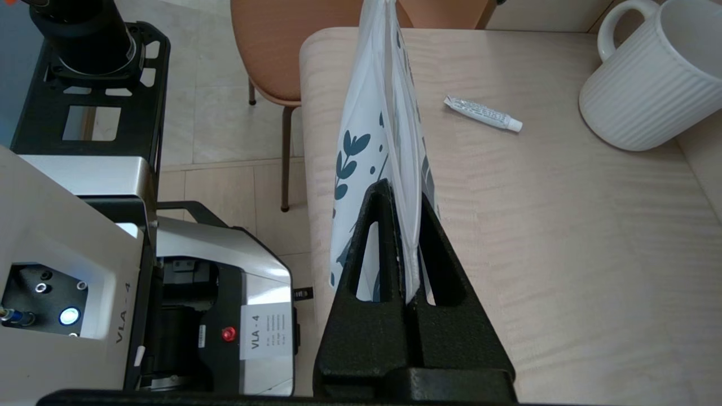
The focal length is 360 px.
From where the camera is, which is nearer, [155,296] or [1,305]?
[1,305]

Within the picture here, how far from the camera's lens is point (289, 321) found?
0.733 m

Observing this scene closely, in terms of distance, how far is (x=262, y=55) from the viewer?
2.399 ft

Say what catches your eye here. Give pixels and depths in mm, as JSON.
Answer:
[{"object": "white ribbed mug", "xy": [648, 84], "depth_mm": 289}]

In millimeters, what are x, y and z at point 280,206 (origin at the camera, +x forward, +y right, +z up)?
(1123, -261, -7)

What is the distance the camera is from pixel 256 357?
27.58 inches

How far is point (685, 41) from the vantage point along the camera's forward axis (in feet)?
1.000

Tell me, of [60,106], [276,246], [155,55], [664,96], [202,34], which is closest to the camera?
[664,96]

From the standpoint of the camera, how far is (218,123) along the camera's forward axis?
122.7 centimetres

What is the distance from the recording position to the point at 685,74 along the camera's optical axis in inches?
10.54

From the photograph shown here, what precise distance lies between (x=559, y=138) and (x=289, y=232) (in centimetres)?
86.5

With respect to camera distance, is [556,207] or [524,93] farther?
[524,93]

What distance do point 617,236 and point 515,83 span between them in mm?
170

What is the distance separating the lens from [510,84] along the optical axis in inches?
14.14

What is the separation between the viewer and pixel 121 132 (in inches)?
17.99

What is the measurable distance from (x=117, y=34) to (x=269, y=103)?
0.846 m

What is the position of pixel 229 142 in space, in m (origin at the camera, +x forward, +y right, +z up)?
(1.199, -0.448, 0.202)

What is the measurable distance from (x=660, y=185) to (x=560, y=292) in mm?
159
